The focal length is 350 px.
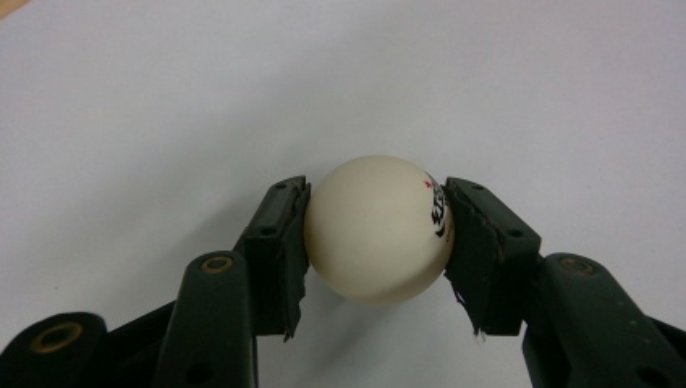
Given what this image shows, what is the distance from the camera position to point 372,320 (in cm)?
13.0

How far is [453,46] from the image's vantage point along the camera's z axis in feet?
0.507

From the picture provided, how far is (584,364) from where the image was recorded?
4.5cm

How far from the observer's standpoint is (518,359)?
0.417 feet

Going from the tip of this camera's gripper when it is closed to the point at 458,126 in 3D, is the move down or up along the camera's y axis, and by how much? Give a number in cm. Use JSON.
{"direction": "up", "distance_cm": 3.6}

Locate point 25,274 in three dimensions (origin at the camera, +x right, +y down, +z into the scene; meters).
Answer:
(-0.120, 0.030, 0.132)

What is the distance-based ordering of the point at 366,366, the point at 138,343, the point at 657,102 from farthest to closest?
the point at 657,102
the point at 366,366
the point at 138,343

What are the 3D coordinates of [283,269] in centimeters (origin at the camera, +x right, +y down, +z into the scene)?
(-1.2, 1.5, 7.2)

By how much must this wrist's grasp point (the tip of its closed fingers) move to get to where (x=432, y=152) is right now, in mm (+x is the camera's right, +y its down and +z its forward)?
(27, -24, 30)

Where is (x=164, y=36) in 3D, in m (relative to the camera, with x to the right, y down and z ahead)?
(-0.079, -0.070, 0.154)

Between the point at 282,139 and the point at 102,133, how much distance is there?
74 millimetres

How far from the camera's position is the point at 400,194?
0.244 feet

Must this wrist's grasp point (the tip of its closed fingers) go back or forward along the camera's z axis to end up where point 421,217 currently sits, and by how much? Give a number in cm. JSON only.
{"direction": "back", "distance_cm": 4.0}

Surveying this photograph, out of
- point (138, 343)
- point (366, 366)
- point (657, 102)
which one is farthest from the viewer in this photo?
point (657, 102)

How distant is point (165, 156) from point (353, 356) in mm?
107

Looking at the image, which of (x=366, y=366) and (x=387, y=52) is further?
(x=387, y=52)

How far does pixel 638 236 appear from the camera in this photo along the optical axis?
0.451 ft

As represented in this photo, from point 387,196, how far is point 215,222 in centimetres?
8.7

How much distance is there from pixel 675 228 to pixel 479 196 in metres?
0.117

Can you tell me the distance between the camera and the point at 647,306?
132 millimetres

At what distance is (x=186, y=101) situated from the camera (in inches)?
5.81

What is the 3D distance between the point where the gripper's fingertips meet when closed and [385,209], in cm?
4.1

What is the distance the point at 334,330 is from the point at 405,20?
13.5 centimetres

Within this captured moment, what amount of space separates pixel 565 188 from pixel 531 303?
0.097m

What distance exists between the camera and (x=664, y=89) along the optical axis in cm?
15.1

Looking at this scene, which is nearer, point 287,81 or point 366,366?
point 366,366
